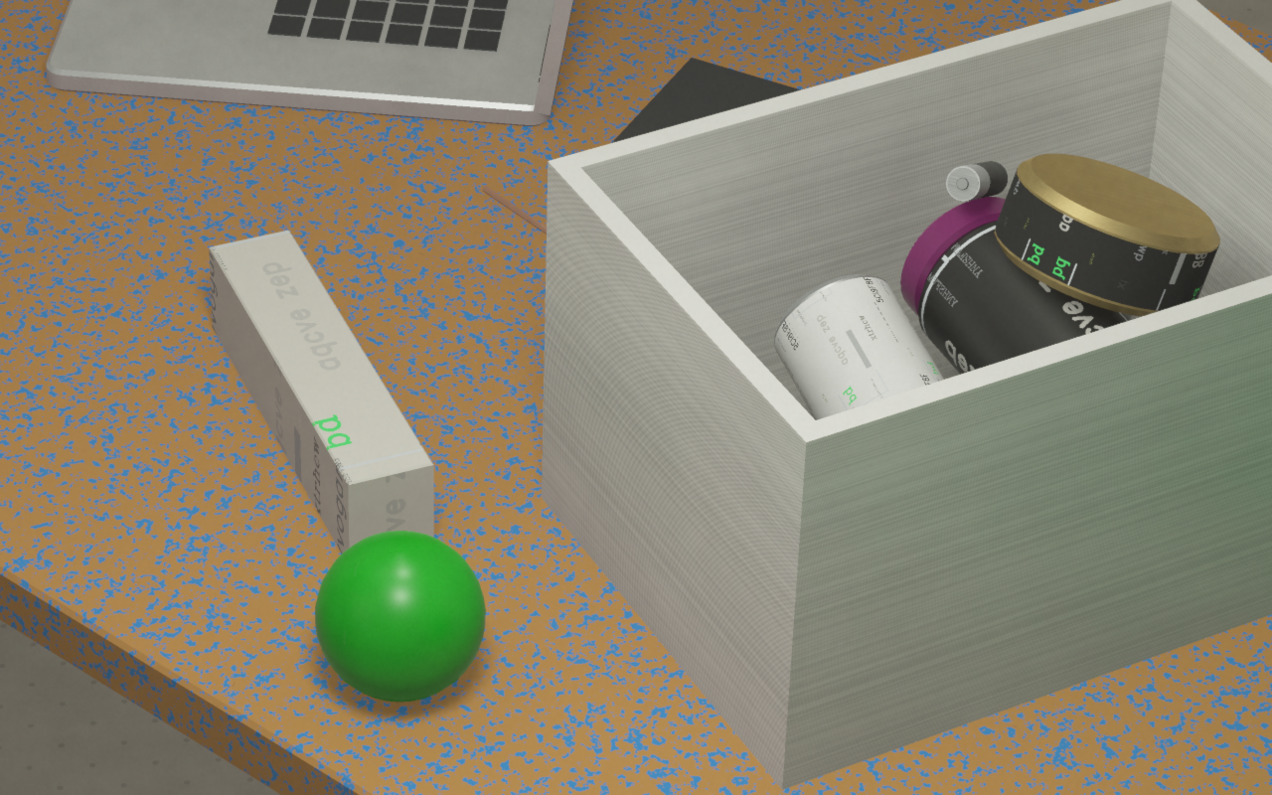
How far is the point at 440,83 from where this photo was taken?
1.93 meters

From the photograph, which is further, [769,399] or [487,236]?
[487,236]

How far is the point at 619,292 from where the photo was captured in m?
1.58

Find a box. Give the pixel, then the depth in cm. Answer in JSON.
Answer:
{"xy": [318, 391], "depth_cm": 168.7}

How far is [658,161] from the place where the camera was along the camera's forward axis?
5.314 feet

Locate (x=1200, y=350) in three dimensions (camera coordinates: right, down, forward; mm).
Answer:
(214, -18, 1546)

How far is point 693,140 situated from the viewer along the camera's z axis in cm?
162.3

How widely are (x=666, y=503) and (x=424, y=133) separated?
0.38 meters

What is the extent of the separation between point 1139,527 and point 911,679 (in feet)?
0.35

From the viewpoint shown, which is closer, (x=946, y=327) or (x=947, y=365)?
(x=946, y=327)

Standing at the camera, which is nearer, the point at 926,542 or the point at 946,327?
the point at 926,542

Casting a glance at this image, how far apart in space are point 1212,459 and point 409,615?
31.7cm

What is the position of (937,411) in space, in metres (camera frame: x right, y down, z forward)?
(0.110, 0.005, 1.492)

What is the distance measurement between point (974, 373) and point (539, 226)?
40.2cm

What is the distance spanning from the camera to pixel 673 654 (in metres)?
1.63

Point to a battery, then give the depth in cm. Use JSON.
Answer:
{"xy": [976, 181], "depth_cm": 163.4}

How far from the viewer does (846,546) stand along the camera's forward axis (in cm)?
150.8

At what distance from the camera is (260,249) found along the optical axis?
5.793 feet

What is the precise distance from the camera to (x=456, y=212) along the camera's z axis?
187.1 cm
